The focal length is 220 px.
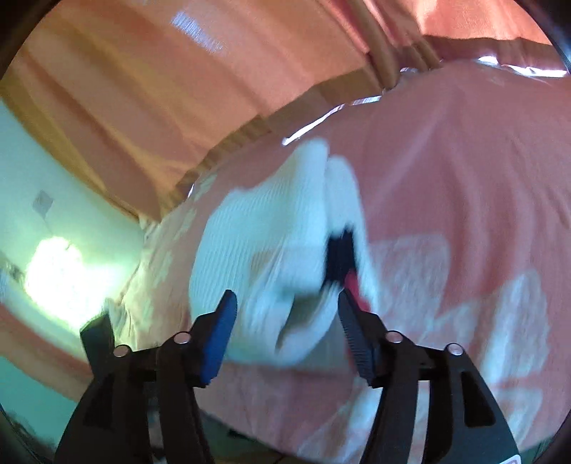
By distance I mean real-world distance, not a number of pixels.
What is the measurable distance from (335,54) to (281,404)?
57.8 centimetres

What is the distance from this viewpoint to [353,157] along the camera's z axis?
1.006 ft

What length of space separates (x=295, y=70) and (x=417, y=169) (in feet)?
1.16

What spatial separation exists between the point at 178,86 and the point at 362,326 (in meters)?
0.64

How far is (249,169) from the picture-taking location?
1.655 ft

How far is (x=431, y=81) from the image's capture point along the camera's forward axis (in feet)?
0.87

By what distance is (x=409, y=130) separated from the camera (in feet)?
0.85

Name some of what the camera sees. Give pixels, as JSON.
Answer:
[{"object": "pale wall", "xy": [53, 228]}, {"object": "garment", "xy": [264, 250]}]

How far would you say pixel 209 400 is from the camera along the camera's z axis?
0.763 ft

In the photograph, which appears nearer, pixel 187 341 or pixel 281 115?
pixel 187 341

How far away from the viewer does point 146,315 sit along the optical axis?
19.68 inches

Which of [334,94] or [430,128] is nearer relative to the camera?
[430,128]

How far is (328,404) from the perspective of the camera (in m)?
0.16

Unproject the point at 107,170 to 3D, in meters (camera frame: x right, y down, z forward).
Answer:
(-0.635, -0.243, 0.542)

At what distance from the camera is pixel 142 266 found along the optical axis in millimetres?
702

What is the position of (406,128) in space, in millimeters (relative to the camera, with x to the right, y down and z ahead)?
(176, -167, 265)

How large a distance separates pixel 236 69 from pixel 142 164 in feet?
1.58

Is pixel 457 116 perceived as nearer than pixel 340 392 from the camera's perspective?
No
